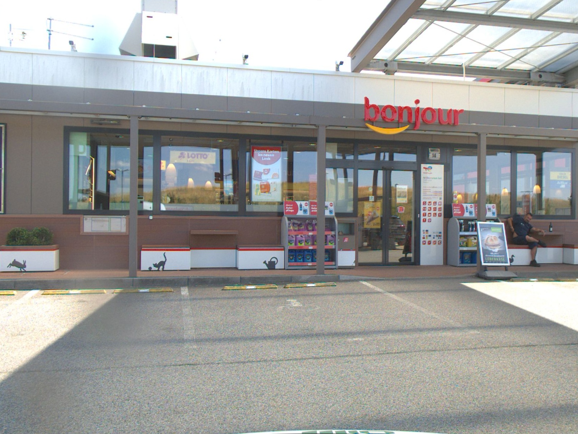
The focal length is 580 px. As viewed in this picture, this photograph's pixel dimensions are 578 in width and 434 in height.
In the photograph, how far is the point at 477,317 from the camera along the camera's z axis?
8.09 metres

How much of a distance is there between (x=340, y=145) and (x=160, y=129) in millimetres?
5414

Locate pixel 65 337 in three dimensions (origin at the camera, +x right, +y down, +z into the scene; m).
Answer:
(-2.58, 1.33, 6.87)

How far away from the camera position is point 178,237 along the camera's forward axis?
42.1ft

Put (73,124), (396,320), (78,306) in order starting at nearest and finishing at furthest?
(396,320) → (78,306) → (73,124)

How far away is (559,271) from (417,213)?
11.3ft

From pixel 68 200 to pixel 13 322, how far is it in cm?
500

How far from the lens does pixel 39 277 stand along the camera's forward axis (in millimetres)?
11135

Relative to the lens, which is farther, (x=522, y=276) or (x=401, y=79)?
(x=401, y=79)

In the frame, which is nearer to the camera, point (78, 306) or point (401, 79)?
point (78, 306)

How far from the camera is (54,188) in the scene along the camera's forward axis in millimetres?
12397

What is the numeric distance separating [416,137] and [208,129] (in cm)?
498

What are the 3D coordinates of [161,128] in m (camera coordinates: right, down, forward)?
(-2.77, -1.83, 12.82)

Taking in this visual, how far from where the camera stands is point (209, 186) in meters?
19.6

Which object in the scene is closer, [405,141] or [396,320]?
[396,320]

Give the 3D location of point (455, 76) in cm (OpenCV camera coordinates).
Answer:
(422, -338, 1457)

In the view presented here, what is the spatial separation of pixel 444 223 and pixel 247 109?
5.44 meters

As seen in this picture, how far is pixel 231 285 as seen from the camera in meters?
11.0

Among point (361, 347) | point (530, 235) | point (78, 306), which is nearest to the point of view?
point (361, 347)

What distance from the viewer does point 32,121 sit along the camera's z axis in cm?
1223

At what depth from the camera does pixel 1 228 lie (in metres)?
12.1

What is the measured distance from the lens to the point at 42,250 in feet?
38.8

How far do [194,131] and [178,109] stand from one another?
5.17ft
